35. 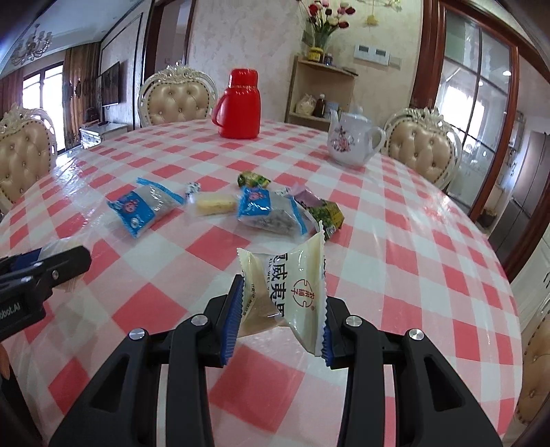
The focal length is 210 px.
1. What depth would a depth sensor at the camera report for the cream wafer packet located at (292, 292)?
9.0 centimeters.
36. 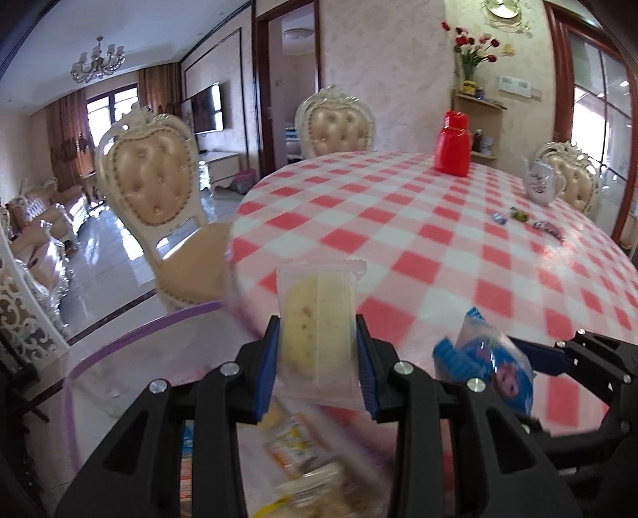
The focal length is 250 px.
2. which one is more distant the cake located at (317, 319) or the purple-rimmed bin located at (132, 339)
The purple-rimmed bin.
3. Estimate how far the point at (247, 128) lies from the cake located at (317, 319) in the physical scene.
301.2 centimeters.
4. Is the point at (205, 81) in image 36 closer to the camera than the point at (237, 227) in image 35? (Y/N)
N.
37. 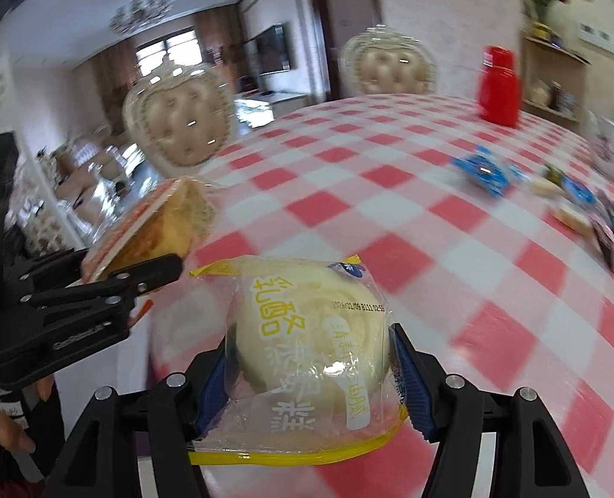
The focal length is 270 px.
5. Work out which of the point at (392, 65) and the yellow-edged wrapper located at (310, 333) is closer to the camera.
The yellow-edged wrapper located at (310, 333).
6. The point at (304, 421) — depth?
7.8 centimeters.
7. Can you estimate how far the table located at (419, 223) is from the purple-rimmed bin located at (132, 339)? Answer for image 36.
46.3 centimeters.
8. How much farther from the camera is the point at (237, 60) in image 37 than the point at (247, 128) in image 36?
150.8 centimeters.
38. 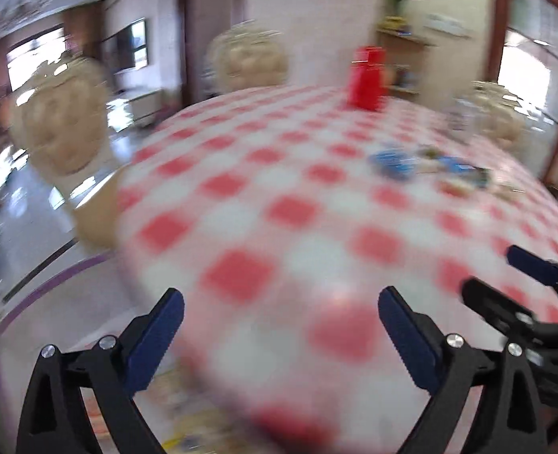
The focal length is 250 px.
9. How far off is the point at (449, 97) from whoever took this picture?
119.4 centimeters.
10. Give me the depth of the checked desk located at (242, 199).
32.4 centimeters.
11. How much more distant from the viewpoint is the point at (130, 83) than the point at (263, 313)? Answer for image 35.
171.4 centimeters.
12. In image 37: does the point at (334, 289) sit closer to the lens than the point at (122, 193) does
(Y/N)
Y.
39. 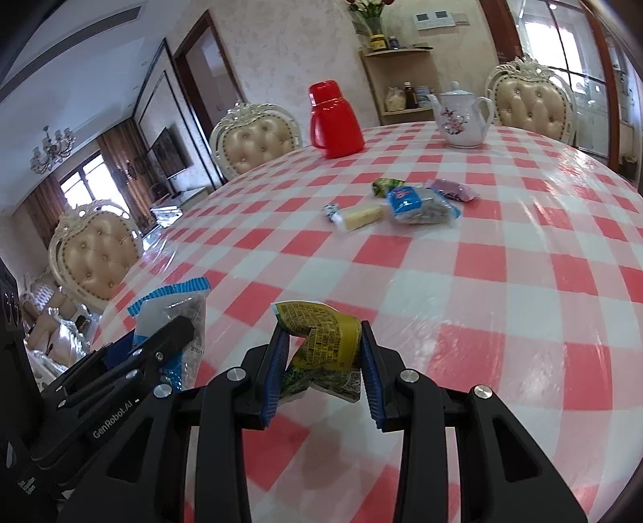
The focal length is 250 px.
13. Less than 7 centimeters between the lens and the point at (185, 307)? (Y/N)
N.
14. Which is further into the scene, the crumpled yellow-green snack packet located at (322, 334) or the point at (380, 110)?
The point at (380, 110).
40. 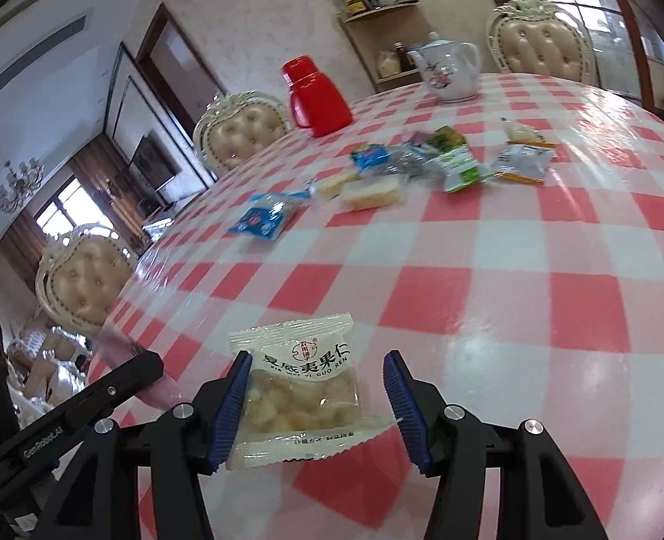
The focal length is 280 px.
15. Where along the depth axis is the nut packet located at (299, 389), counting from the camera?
11.3 centimeters.
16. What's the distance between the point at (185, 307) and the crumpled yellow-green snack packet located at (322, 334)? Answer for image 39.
10.0 centimeters.
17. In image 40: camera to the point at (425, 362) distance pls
14.6 centimeters.
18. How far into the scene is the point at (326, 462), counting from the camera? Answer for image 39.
12.0 centimeters.
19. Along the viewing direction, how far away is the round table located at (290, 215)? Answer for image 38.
30.5 centimeters.
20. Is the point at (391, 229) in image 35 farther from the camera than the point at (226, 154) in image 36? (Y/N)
N.
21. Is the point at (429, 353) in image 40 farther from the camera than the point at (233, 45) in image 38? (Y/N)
N.
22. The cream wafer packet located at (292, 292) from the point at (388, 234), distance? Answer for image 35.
27.4 centimeters.
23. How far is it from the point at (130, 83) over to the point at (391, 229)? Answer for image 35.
327.3 centimeters.
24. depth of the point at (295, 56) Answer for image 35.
95.0 centimeters.
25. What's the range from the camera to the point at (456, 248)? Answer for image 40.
20.0 centimeters.
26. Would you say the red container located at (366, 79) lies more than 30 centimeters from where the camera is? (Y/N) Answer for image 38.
Y.
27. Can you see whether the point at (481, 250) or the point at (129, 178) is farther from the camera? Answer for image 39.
The point at (129, 178).
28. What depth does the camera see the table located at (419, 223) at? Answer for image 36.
40.1 centimeters.
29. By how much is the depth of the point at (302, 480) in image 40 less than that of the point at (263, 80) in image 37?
363.1 centimeters.
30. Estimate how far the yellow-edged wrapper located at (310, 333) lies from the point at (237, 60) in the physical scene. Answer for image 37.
553.1 centimeters.
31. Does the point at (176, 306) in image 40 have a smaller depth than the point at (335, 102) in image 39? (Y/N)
Y.
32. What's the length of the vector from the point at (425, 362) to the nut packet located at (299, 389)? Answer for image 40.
7.5 centimeters.
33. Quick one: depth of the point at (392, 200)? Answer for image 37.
28.2 centimeters.
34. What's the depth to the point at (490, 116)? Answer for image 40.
37.2 centimeters.
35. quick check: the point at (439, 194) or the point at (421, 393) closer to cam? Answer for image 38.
The point at (421, 393).
